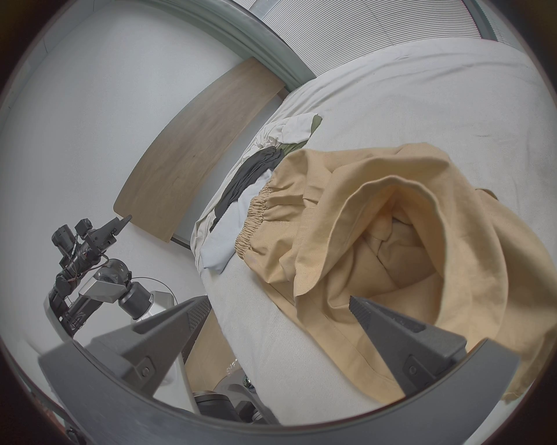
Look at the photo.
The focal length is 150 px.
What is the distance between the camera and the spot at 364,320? 7.1cm
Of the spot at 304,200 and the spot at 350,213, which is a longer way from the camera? the spot at 304,200
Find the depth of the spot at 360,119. 27.2cm
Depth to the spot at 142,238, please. 73.0cm
